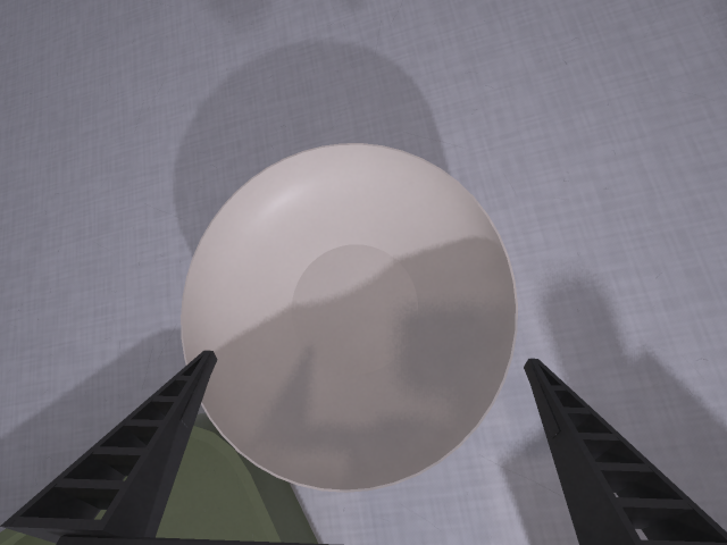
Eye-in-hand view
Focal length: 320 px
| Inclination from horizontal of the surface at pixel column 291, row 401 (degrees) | 30° |
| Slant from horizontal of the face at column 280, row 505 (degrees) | 90° |
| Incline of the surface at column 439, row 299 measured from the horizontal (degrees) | 23° |
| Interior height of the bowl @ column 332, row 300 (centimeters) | 5 centimetres |
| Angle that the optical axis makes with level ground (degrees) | 75° |
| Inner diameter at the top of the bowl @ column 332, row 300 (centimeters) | 20 centimetres |
